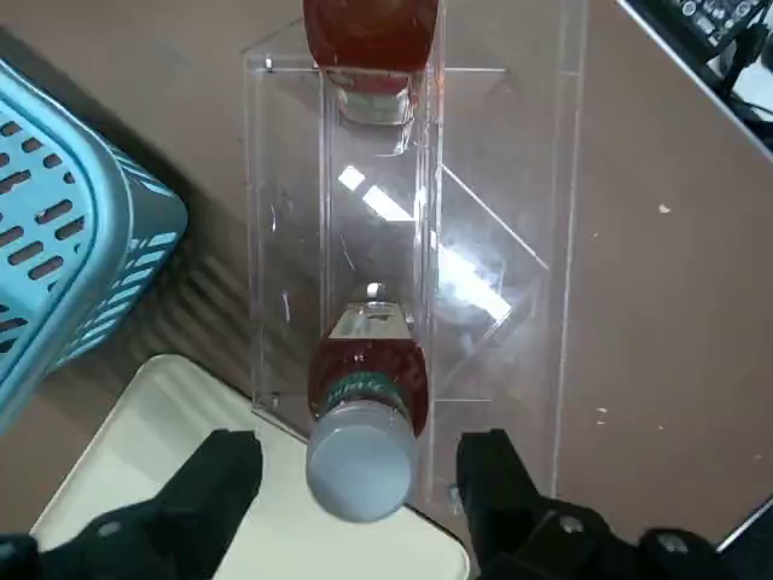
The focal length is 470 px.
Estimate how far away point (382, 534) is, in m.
0.466
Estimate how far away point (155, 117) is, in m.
0.415
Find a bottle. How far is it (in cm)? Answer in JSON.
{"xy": [371, 45], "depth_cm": 20.2}
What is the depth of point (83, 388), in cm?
44.8
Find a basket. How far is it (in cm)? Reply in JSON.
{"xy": [89, 226], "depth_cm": 25.0}
